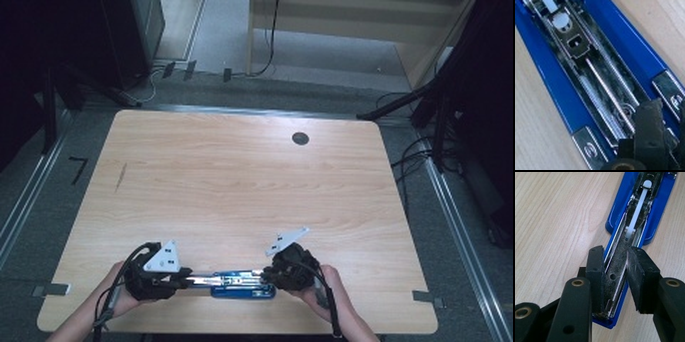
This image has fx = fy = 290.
Q1. Give me the range from the camera to pixel [595, 25].
A1. 13.5 cm

Q2. How do the magazine at [587, 66] and pixel [628, 168] compare, which is closer to the camera?
A2. Pixel [628, 168]

Q3. So is pixel [518, 71] further from the camera than 20 cm, would you say?
A3. No

